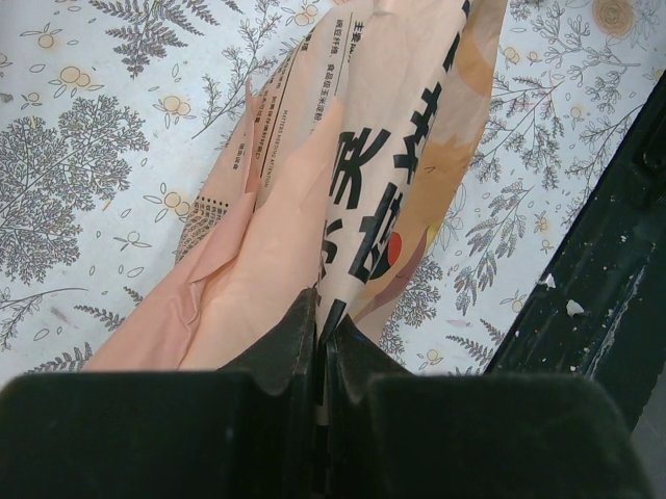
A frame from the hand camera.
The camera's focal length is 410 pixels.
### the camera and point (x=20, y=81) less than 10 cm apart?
no

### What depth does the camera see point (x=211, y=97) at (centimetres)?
The camera is 25.8 cm from point (x=211, y=97).

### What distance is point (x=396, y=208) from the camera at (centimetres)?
It's about 10.9 cm away.

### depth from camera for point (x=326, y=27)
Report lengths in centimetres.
That's 18.0 cm.

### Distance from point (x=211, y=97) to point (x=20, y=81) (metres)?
Best guess: 0.109 m.

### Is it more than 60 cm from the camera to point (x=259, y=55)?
no

